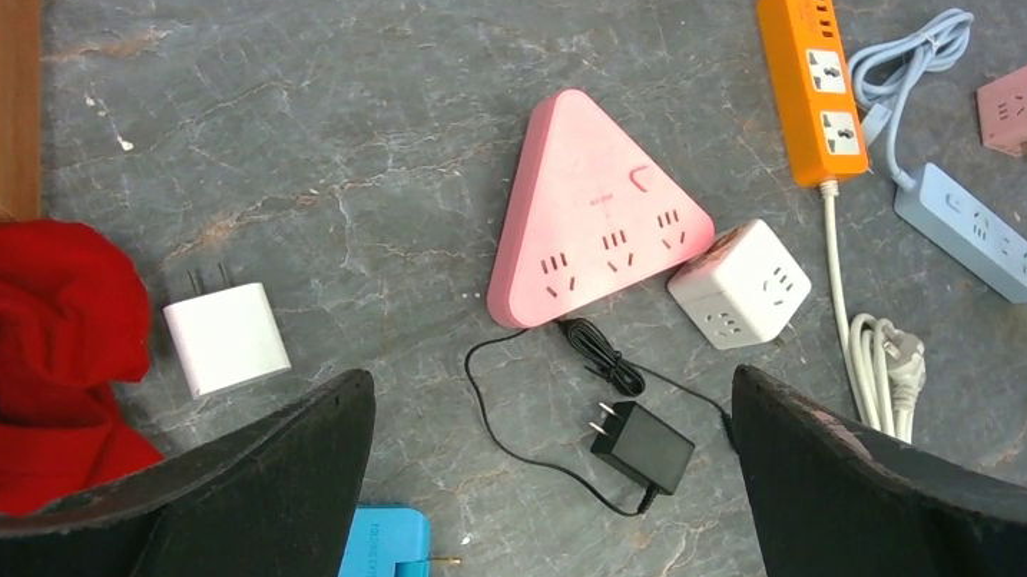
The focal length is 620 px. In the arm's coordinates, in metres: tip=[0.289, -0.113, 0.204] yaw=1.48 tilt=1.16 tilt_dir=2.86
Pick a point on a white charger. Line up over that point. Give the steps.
White charger: at (739, 288)
Spot straight below the gripper: (402, 421)
Gap right in the picture ~ 0.179 m
Gap up in the picture ~ 0.077 m
Picture right, in the arm's axes = (cos(yaw), sin(yaw)) = (cos(1.48), sin(1.48)) = (0.091, 0.996)
Picture up, in the arm's axes = (-sin(yaw), cos(yaw)) = (-0.996, 0.091)
Move = gap right * picture right + gap up * picture up = 0.179 * (0.091, 0.996) + 0.077 * (-0.996, 0.091) = (-0.060, 0.185) m
Goal = tip + move = (0.289, -0.113) + (-0.060, 0.185) = (0.229, 0.072) m
Distance to move = sqrt((-0.060)**2 + 0.185**2) = 0.194 m
Lined up to begin with (within 0.02 m)? 0.194 >= 0.02, so no
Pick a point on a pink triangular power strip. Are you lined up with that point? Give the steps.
Pink triangular power strip: at (605, 224)
Spot straight below the gripper: (402, 421)
Gap right in the picture ~ 0.099 m
Gap up in the picture ~ 0.110 m
Picture right, in the arm's axes = (cos(yaw), sin(yaw)) = (cos(1.48), sin(1.48)) = (0.091, 0.996)
Picture up, in the arm's axes = (-sin(yaw), cos(yaw)) = (-0.996, 0.091)
Move = gap right * picture right + gap up * picture up = 0.099 * (0.091, 0.996) + 0.110 * (-0.996, 0.091) = (-0.101, 0.109) m
Goal = tip + move = (0.289, -0.113) + (-0.101, 0.109) = (0.188, -0.004) m
Distance to move = sqrt((-0.101)**2 + 0.109**2) = 0.149 m
Lined up (within 0.02 m)? 0.149 >= 0.02, so no
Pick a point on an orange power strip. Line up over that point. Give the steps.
Orange power strip: at (795, 9)
Spot straight below the gripper: (402, 421)
Gap right in the picture ~ 0.267 m
Gap up in the picture ~ 0.307 m
Picture right, in the arm's axes = (cos(yaw), sin(yaw)) = (cos(1.48), sin(1.48)) = (0.091, 0.996)
Picture up, in the arm's axes = (-sin(yaw), cos(yaw)) = (-0.996, 0.091)
Move = gap right * picture right + gap up * picture up = 0.267 * (0.091, 0.996) + 0.307 * (-0.996, 0.091) = (-0.281, 0.294) m
Goal = tip + move = (0.289, -0.113) + (-0.281, 0.294) = (0.008, 0.181) m
Distance to move = sqrt((-0.281)**2 + 0.294**2) = 0.407 m
Lined up to begin with (within 0.02 m)? 0.407 >= 0.02, so no
